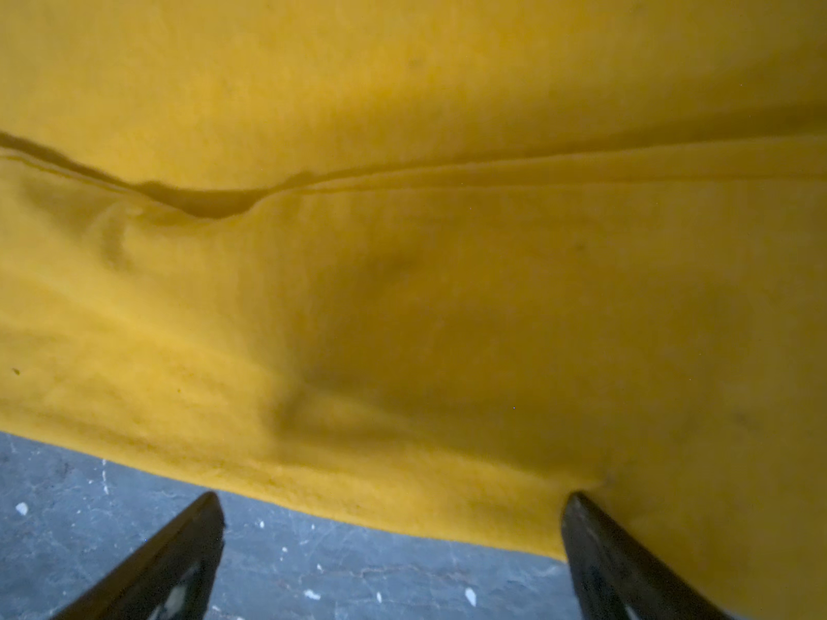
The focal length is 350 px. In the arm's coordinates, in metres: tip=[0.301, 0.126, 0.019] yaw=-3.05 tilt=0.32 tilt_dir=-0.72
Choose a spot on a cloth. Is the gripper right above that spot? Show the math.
Cloth: at (525, 261)
Spot straight below the gripper: (409, 492)
Error right in the image: about 0.028 m
Error up in the image: about 0.062 m
Image right, in the arm's axes = (cos(yaw), sin(yaw)) = (cos(-3.05), sin(-3.05)) = (-0.996, -0.091)
Image up, in the arm's axes = (-sin(yaw), cos(yaw)) = (0.091, -0.996)
Move = error right * image right + error up * image up = 0.028 * (-0.996, -0.091) + 0.062 * (0.091, -0.996) = (-0.022, -0.064) m
Goal = tip + move = (0.301, 0.126) + (-0.022, -0.064) = (0.279, 0.062) m
Distance to move = sqrt((-0.022)^2 + (-0.064)^2) = 0.068 m
Lined up (within 0.02 m)? 0.068 >= 0.02, so no
